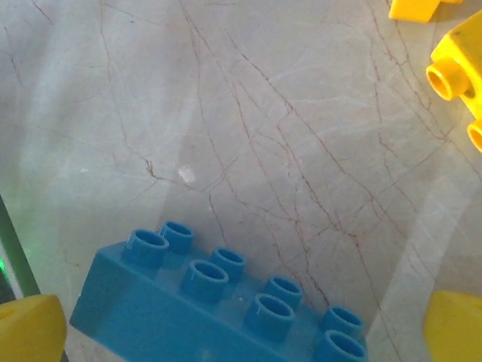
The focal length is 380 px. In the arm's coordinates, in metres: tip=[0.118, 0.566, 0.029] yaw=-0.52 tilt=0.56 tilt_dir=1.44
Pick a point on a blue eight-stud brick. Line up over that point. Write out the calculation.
Blue eight-stud brick: at (224, 328)
Where the gripper would land: (244, 313)
Error right in the picture ~ 0.000 m
Error up in the picture ~ 0.002 m
Picture right, in the arm's axes = (cos(yaw), sin(yaw)) = (cos(-0.52), sin(-0.52)) = (0.868, -0.497)
Picture up, in the arm's axes = (-sin(yaw), cos(yaw)) = (0.497, 0.868)
Move = error right * picture right + error up * picture up = 0.000 * (0.868, -0.497) + 0.002 * (0.497, 0.868) = (0.001, 0.002) m
Goal = tip + move = (0.118, 0.566) + (0.001, 0.002) = (0.119, 0.568) m
Distance to move = sqrt(0.001**2 + 0.002**2) = 0.002 m
Lined up already (within 0.02 m)? 0.002 < 0.02, so yes
